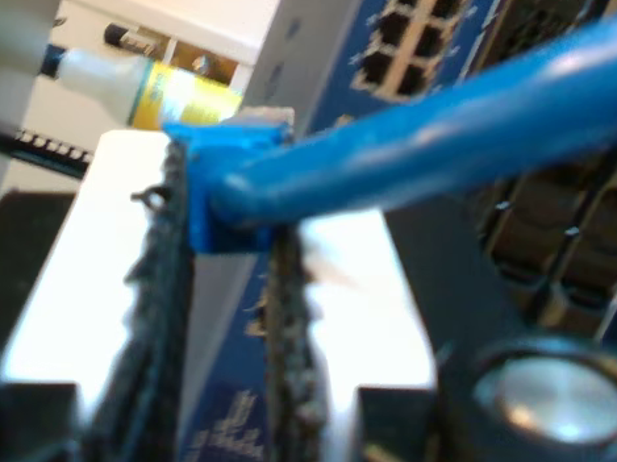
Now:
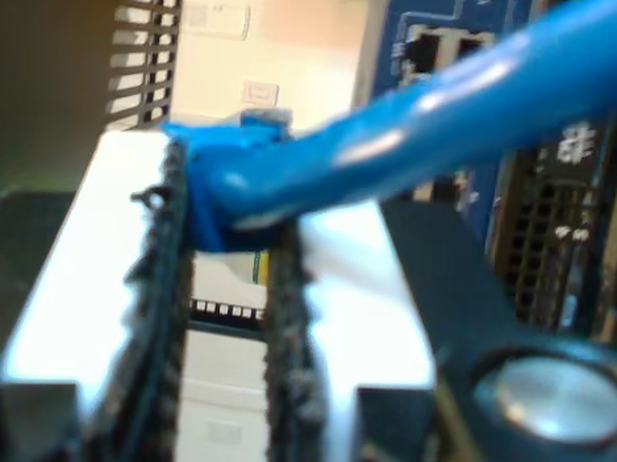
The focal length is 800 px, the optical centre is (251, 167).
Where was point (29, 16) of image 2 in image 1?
out of view
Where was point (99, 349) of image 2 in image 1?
on the gripper
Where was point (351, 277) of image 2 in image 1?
moved
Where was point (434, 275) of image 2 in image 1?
on the gripper
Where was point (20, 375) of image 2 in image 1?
on the gripper
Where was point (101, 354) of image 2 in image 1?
on the gripper
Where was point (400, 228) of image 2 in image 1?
on the gripper
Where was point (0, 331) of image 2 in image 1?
on the gripper
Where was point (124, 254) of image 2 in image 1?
on the gripper
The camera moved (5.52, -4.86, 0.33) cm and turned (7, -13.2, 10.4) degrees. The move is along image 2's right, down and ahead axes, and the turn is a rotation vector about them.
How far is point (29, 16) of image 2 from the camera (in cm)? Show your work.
Same point in image 1: out of view, so can't triangulate
Depth ≈ 34.9 cm
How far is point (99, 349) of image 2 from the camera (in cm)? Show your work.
Same point in image 1: it moves with the camera, so can't triangulate
Depth ≈ 6.9 cm
